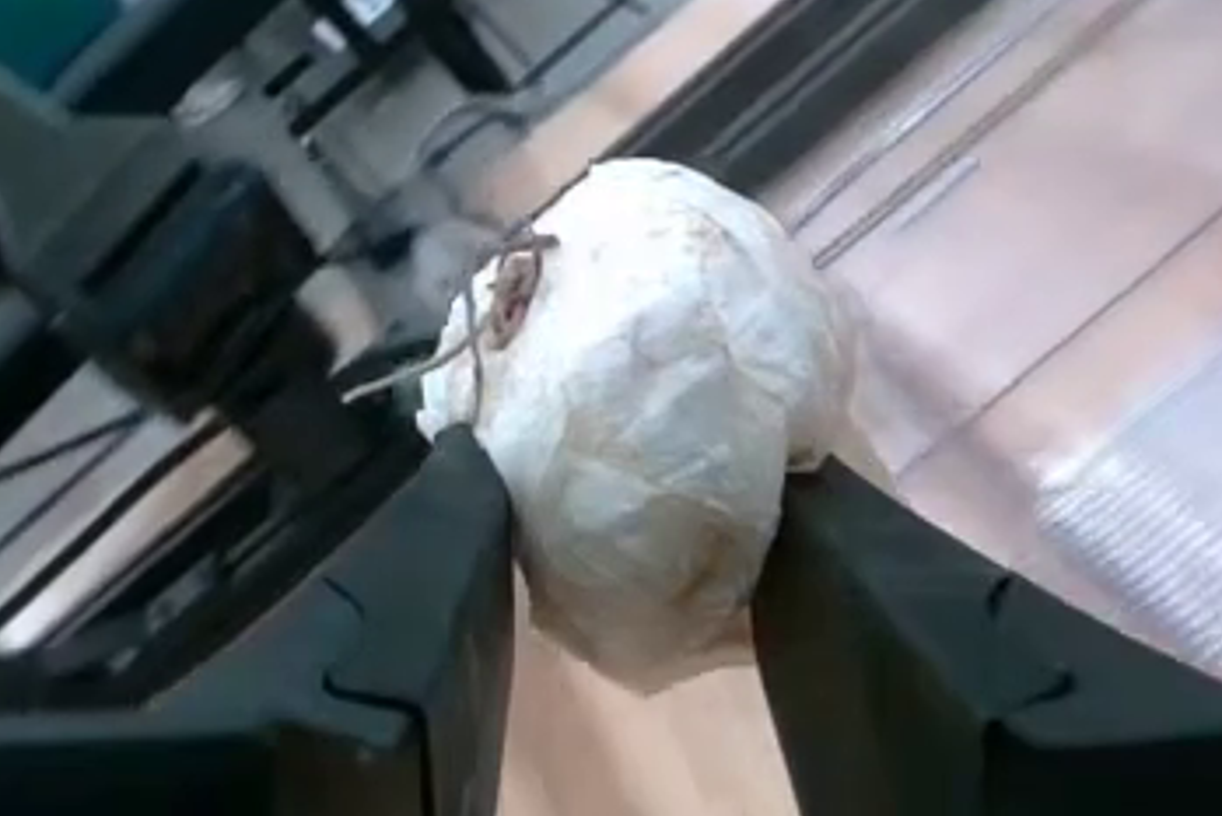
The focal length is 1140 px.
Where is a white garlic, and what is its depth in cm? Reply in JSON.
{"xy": [653, 422], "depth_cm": 9.4}
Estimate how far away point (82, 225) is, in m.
0.384
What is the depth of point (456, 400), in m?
0.110
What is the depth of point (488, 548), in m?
0.084
